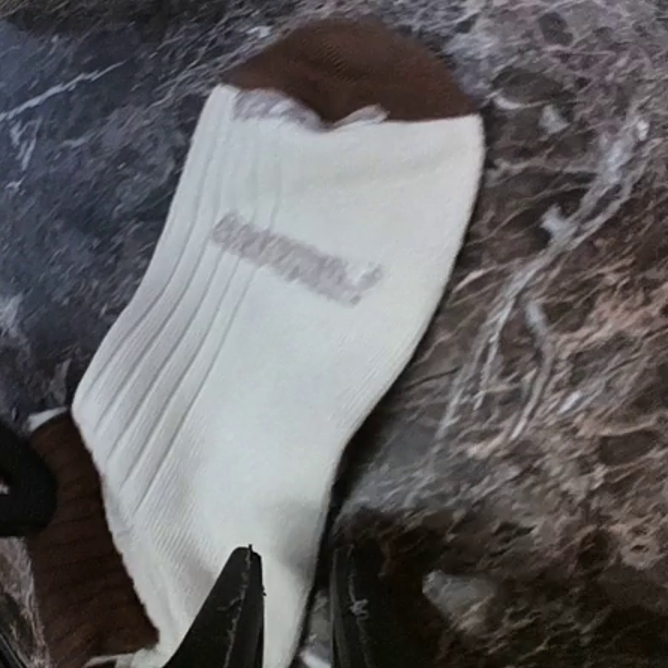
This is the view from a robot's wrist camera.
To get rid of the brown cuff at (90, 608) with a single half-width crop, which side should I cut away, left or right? Left
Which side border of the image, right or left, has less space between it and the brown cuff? Left
